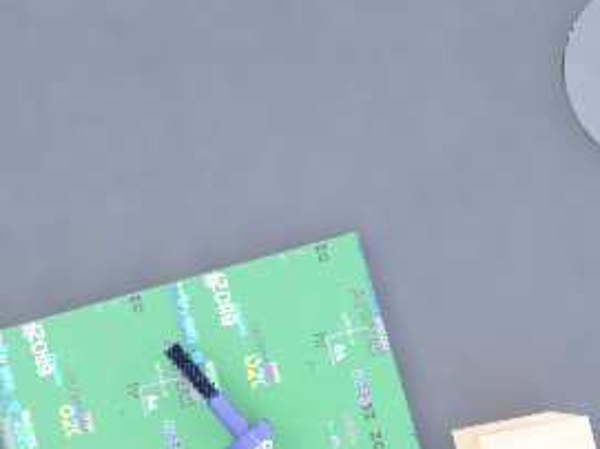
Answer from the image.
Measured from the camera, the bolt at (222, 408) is 15 in away.
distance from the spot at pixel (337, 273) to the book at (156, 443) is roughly 5 in
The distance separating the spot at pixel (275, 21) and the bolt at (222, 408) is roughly 8 in.
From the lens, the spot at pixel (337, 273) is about 17 in away.
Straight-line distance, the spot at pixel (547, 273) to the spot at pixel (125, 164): 8 in.
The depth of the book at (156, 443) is 16 in.
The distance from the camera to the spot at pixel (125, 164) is 17 in.
